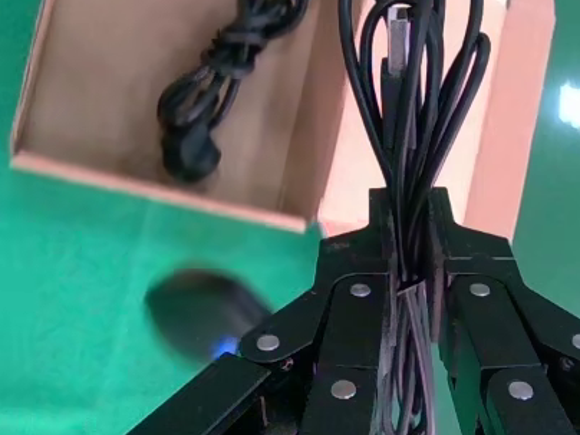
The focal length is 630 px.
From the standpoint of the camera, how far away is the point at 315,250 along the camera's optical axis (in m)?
0.46

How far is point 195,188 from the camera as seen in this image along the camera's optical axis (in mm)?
428

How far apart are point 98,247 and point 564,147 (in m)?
0.41

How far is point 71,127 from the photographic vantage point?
39.7 centimetres

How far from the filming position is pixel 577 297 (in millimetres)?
571

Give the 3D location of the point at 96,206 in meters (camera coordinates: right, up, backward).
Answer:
(-0.117, 0.007, -0.405)

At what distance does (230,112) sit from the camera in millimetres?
434

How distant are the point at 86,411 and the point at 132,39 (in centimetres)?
23.4

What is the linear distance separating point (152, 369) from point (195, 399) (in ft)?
1.14

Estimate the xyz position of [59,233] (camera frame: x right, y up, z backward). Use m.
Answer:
(-0.137, -0.009, -0.399)

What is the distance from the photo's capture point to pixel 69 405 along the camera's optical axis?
0.41 meters

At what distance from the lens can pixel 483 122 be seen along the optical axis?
1.691 feet

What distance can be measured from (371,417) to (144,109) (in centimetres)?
35.8

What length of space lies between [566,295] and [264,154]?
12.79 inches

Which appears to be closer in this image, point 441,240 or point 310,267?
point 441,240

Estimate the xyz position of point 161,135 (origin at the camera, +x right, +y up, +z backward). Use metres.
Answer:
(-0.081, 0.053, -0.418)

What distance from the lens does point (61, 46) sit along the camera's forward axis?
0.39 m

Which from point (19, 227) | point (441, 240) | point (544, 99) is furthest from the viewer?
point (544, 99)

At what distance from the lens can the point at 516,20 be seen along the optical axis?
524 mm

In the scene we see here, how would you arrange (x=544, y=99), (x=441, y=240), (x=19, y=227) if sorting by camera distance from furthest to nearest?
1. (x=544, y=99)
2. (x=19, y=227)
3. (x=441, y=240)

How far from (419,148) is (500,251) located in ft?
0.11

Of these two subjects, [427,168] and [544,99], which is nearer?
[427,168]
